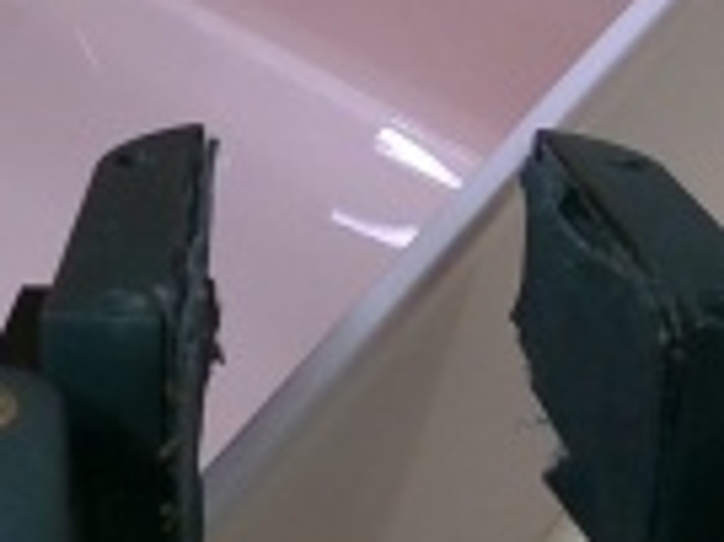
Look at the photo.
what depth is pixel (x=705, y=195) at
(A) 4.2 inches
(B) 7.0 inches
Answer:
B
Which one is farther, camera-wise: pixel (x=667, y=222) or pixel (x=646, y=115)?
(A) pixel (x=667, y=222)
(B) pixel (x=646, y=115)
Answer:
B
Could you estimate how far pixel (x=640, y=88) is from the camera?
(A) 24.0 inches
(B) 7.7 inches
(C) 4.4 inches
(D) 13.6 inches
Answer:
C
